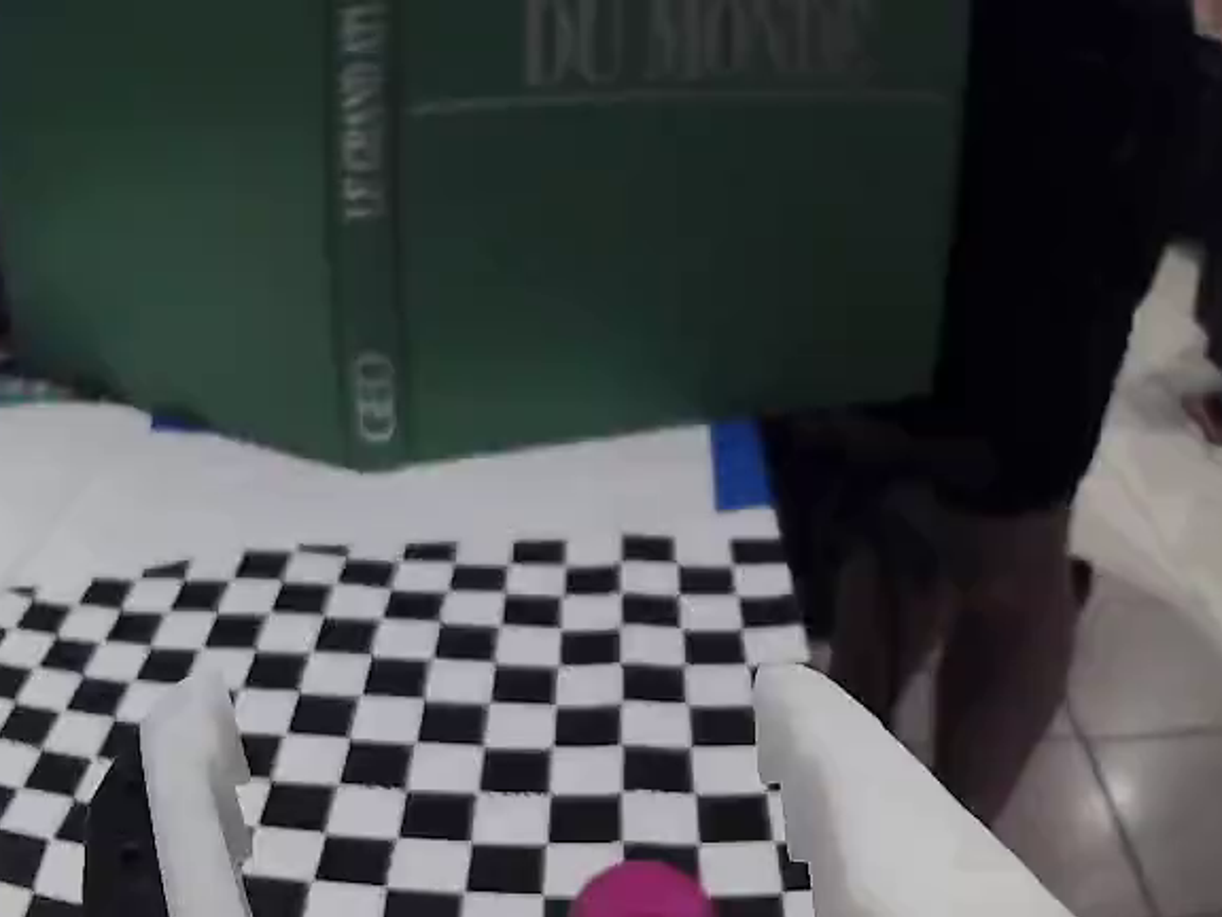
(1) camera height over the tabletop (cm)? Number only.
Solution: 22.9
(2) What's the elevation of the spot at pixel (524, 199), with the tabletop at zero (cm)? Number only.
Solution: 11.1
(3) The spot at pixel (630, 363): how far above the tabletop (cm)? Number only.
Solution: 3.4
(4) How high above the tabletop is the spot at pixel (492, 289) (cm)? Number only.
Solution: 7.4
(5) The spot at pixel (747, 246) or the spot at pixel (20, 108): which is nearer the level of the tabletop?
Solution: spot at pixel (747, 246)
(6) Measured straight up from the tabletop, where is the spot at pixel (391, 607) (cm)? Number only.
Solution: 0.0
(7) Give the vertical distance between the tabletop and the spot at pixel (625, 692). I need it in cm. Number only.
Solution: 0.0
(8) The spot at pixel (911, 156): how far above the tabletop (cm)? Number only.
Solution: 12.5
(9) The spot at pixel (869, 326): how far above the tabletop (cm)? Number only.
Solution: 4.1
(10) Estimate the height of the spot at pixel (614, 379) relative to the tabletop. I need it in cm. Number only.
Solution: 2.8
